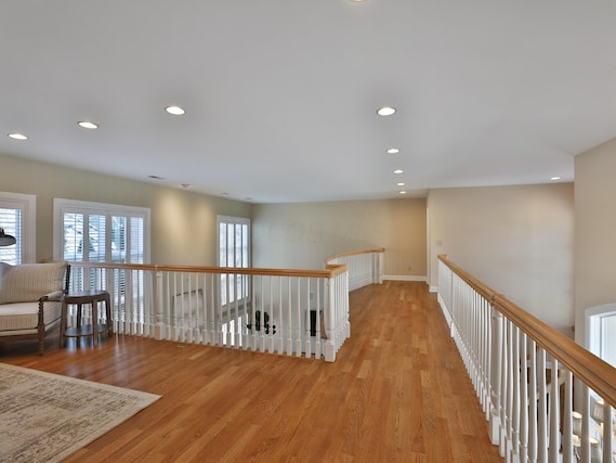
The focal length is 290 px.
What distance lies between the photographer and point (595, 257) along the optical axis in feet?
11.2

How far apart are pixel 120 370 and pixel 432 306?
4871mm

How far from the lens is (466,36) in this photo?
151 cm

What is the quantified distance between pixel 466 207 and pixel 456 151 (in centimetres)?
348

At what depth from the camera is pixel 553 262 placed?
20.3ft

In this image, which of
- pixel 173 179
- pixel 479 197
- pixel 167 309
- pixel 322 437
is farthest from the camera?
pixel 479 197

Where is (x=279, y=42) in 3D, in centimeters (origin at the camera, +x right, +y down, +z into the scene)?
(-15, -103, 160)

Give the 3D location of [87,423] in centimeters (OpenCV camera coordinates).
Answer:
(-155, 135, 210)

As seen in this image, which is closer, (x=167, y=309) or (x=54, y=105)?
(x=54, y=105)

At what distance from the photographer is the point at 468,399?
7.69 ft

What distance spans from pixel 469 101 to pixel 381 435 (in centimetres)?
251

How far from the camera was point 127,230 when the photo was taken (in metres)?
5.54

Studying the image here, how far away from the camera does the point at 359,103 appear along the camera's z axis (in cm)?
232

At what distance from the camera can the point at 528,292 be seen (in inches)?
247

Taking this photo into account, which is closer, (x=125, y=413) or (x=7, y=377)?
(x=125, y=413)

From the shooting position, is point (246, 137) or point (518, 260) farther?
point (518, 260)

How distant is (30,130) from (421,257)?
8.16 m

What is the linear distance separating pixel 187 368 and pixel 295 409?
1321 millimetres

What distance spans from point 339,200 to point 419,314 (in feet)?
15.8

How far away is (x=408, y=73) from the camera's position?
188 centimetres

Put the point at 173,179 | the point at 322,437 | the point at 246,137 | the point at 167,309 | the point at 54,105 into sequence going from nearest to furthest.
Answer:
1. the point at 322,437
2. the point at 54,105
3. the point at 246,137
4. the point at 167,309
5. the point at 173,179

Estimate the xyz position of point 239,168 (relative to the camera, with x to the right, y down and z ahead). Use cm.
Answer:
(-106, -99, 464)

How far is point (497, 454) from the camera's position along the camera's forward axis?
175cm
